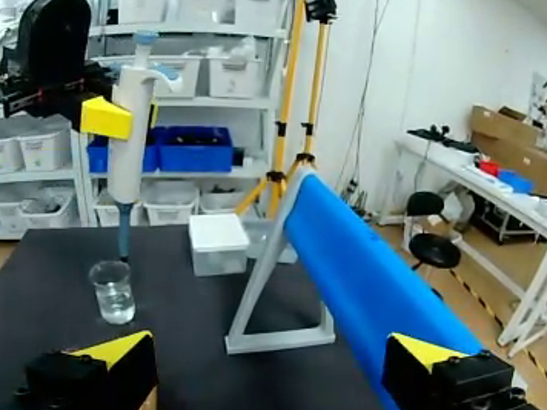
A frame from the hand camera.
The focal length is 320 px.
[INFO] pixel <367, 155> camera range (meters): 2.71
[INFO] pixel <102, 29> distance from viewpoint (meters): 1.39
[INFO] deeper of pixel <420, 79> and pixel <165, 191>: pixel <420, 79>
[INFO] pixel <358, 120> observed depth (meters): 2.52
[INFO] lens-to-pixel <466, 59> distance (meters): 2.55
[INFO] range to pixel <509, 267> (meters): 2.18
